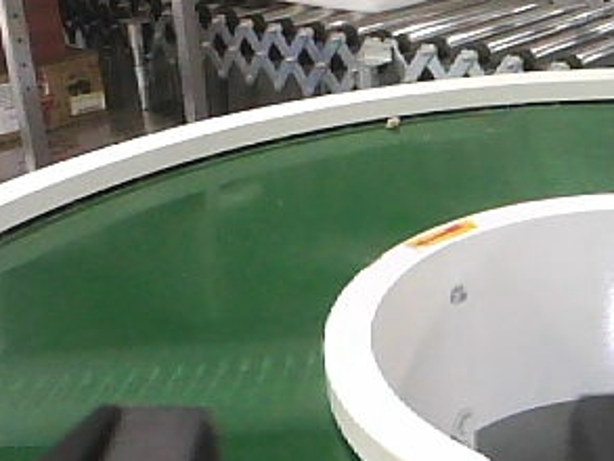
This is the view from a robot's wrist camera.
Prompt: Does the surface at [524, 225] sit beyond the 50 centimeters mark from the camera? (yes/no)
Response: Yes.

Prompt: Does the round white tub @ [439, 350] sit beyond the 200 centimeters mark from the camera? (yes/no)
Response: No.

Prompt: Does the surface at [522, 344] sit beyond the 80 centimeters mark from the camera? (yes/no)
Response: Yes.

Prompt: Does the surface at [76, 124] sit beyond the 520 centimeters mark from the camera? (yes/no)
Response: No.

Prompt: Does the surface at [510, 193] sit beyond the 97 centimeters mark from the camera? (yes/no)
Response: Yes.

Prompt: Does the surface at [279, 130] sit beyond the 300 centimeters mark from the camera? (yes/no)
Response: No.

